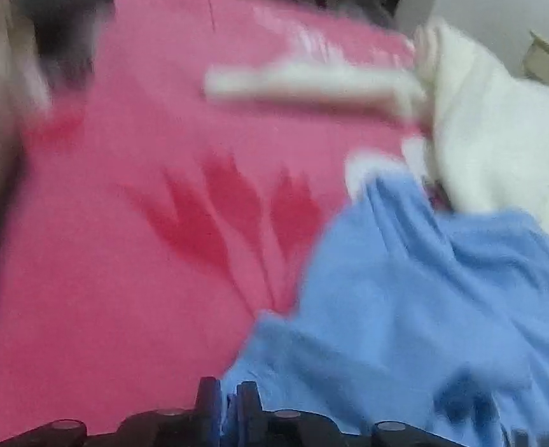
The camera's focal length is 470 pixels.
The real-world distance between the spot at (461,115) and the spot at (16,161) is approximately 35 cm.
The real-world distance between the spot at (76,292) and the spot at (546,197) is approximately 38 cm.
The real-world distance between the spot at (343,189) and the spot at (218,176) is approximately 9 cm.
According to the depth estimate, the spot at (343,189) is 32 cm from the camera.
